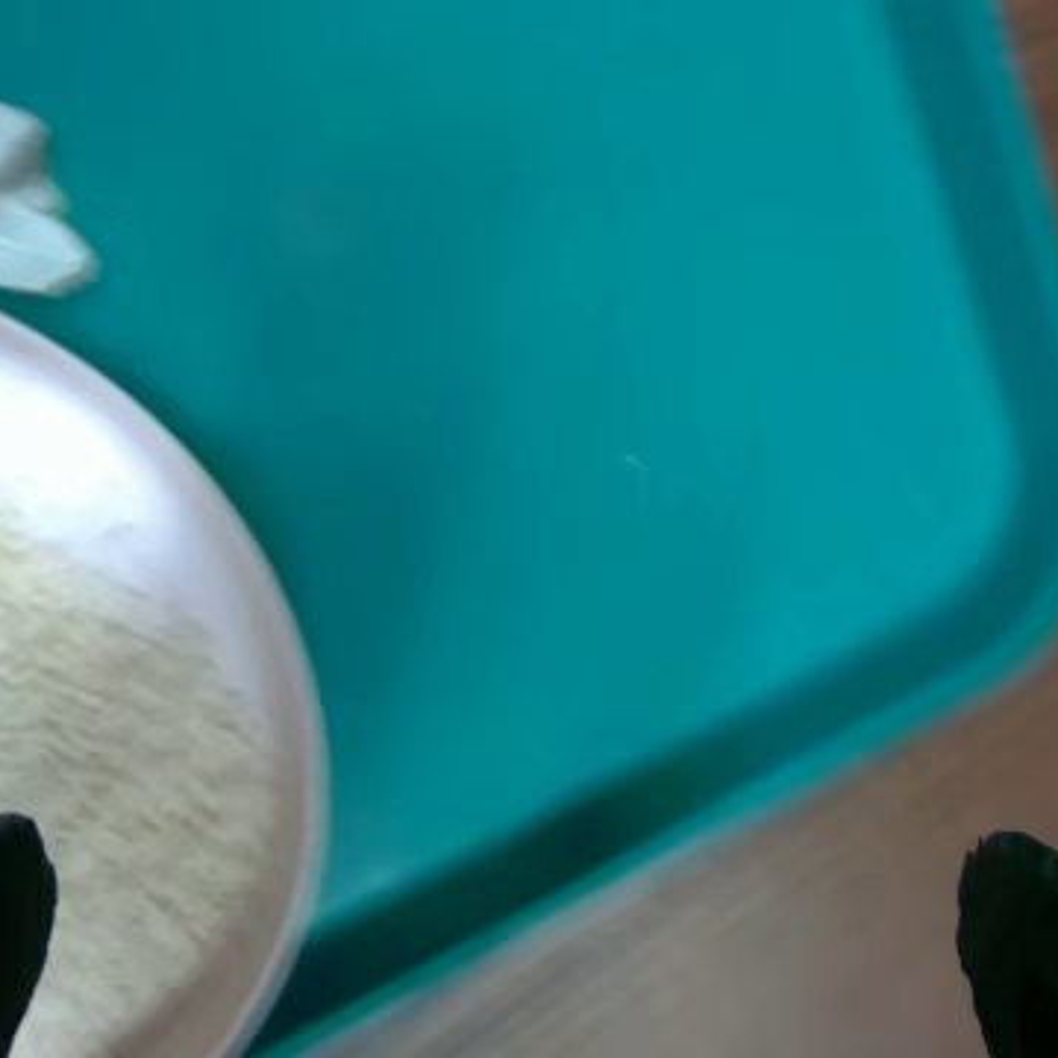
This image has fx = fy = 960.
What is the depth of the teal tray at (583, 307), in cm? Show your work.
Actual span: about 18.2 cm
Opposite edges: (205, 462), (1024, 112)
Span in the image = sqrt((1024 - 205)^2 + (462 - 112)^2) = 891 px
Distance from the camera = focal length * actual span / span in the image = 960 * 18.2 / 891 = 19.6 cm
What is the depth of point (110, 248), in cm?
17.8
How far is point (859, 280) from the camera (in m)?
0.209
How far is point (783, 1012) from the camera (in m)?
0.238
